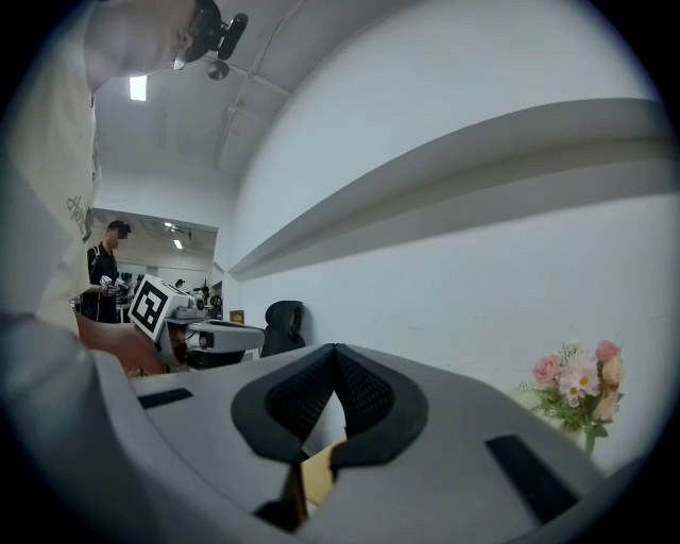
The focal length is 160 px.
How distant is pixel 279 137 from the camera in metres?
1.021

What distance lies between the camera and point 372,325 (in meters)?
0.520

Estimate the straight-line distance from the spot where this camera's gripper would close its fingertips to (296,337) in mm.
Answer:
631

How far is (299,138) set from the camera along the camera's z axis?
2.419 feet

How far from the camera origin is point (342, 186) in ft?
1.443

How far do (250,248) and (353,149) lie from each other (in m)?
0.987

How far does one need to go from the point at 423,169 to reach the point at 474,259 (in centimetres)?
26.4

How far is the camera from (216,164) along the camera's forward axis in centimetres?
188.7

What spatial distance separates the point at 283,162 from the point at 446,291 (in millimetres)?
1051

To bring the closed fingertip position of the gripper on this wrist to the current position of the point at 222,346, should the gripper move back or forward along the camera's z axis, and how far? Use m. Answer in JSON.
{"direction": "forward", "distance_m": 0.058}

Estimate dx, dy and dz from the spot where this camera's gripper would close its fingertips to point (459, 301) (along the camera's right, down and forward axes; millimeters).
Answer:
(310, 32, 238)

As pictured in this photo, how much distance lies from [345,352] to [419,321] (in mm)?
398

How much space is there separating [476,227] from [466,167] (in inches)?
6.62

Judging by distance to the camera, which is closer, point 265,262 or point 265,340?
point 265,340

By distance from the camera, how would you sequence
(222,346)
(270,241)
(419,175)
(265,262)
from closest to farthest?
(222,346)
(419,175)
(270,241)
(265,262)

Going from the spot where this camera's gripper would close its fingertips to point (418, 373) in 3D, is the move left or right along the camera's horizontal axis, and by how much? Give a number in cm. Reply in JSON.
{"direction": "right", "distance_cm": 4.4}

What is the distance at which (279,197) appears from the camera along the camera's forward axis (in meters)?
0.777

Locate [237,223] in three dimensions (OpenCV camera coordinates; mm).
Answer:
(-1210, -524, 1694)

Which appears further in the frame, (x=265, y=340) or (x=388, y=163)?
(x=388, y=163)

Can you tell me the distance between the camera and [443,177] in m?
0.378

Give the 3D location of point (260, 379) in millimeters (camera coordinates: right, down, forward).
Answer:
(-34, 48, 57)

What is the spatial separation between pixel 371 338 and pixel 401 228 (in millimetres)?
376

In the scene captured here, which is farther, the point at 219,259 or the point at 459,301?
the point at 219,259

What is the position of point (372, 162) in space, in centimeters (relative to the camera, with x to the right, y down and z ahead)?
(8.7, -27.5, 37.1)

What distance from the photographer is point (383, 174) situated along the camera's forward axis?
385 mm

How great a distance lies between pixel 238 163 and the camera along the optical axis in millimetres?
1954

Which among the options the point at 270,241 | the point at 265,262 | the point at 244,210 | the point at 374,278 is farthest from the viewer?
the point at 244,210
